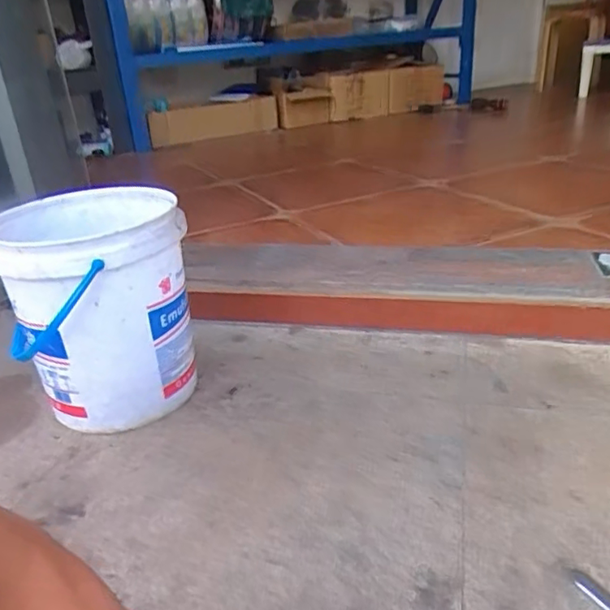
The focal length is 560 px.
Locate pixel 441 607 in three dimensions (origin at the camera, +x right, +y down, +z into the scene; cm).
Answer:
(14.4, 31.9, 59.4)

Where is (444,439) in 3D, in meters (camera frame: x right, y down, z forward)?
(0.206, 0.199, 0.833)

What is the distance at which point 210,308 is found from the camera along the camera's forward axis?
48.40 inches

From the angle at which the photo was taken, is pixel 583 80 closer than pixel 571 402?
No

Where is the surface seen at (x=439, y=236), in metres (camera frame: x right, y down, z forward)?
(0.328, -0.167, 1.385)

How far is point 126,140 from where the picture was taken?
248.4 centimetres

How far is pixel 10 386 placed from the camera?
3.412 feet

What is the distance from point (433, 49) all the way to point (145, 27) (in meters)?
1.269

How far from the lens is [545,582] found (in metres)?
0.614

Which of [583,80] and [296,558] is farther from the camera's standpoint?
[583,80]

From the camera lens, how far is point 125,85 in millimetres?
2519

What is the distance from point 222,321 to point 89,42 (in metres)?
1.733

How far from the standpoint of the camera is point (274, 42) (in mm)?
2499

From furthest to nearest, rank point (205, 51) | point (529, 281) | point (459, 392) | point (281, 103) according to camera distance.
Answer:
1. point (281, 103)
2. point (205, 51)
3. point (529, 281)
4. point (459, 392)

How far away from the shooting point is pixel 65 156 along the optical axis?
4.449ft

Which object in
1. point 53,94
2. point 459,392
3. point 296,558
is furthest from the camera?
point 53,94

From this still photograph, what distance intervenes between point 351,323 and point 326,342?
0.064m

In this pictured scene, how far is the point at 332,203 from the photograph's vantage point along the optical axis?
152.5 centimetres

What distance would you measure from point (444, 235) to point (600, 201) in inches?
15.33

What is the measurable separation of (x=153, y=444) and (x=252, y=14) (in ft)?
7.519

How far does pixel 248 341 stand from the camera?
1150 mm

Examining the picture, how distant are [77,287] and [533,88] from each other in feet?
8.013

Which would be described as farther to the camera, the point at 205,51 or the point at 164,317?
the point at 205,51
